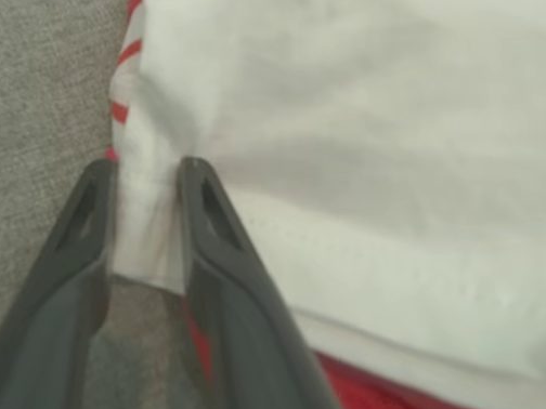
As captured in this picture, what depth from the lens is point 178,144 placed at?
9.7cm

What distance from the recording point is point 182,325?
4.05 inches

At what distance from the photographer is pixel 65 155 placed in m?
0.103

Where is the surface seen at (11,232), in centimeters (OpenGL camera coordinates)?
(-5.0, -0.6, -9.6)

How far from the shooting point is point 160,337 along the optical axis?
0.335 feet

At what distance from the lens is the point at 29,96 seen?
103mm

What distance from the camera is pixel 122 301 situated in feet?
0.331

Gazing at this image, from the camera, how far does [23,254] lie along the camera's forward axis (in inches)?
3.78

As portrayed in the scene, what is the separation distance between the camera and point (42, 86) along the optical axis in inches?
4.13

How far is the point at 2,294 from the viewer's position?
93 mm

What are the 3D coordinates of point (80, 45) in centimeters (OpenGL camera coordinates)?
(-4.2, 3.5, -11.0)

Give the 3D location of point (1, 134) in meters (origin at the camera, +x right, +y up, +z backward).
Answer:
(-0.055, 0.014, -0.100)
